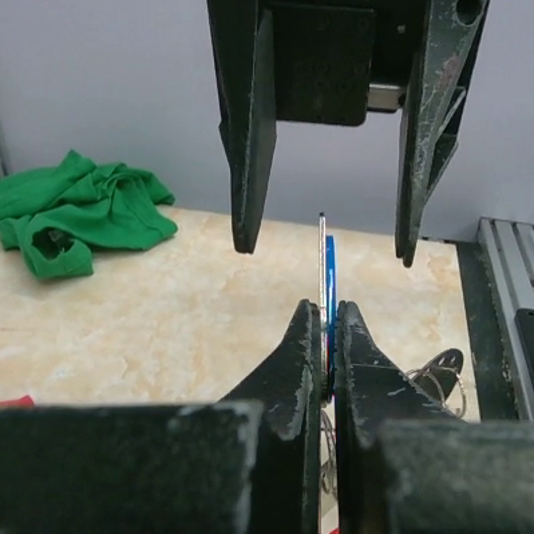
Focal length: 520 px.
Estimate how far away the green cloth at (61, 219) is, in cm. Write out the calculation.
Actual size ≈ 20.6 cm
Edge pixels: (2, 243), (160, 181)
Size in the image = sqrt((160 - 2)^2 + (243 - 181)^2) = 170 px
Distance = focal length * actual size / size in the image = 520 * 20.6 / 170 = 63.0 cm
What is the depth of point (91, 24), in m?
0.675
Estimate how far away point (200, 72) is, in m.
0.687
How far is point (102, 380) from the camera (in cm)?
43.6
